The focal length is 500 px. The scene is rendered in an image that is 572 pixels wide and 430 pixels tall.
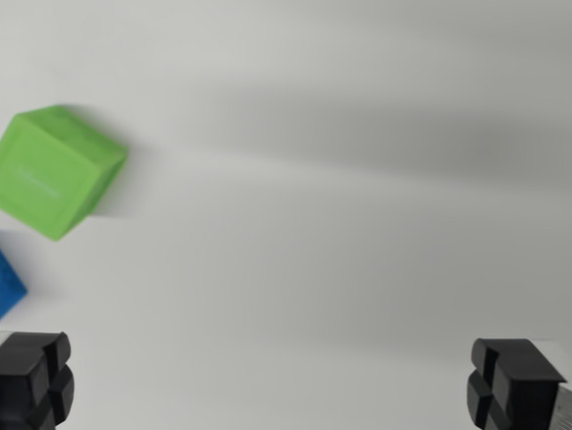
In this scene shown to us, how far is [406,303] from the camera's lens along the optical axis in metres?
0.365

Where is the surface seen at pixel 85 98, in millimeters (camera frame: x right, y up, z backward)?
(-127, 74, -321)

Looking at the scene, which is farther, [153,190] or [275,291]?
[275,291]

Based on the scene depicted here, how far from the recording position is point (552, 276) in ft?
1.182

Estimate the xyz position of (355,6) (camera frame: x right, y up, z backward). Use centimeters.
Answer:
(4.2, 12.6, -30.7)

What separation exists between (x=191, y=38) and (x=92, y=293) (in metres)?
0.189

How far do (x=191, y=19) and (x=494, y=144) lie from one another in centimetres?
20.9

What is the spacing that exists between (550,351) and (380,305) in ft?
0.881

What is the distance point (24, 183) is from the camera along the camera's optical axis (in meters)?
0.283

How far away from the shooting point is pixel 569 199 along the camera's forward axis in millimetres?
344

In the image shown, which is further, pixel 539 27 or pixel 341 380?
pixel 341 380

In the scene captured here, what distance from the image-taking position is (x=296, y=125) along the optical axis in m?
0.327

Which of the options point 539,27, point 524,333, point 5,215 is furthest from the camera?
point 524,333

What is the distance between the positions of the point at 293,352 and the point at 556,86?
0.830 feet

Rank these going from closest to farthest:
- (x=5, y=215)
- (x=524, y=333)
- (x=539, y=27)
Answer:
(x=539, y=27) → (x=5, y=215) → (x=524, y=333)

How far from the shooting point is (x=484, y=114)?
327 millimetres

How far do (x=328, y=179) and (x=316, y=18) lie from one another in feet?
0.331

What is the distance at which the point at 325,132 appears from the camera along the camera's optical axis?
32.9 cm

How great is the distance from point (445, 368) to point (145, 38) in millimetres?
312

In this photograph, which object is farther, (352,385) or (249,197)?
(352,385)

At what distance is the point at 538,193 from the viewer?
0.343m

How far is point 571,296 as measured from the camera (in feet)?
1.198

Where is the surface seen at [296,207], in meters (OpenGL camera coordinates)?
(0.007, 0.005, -0.343)
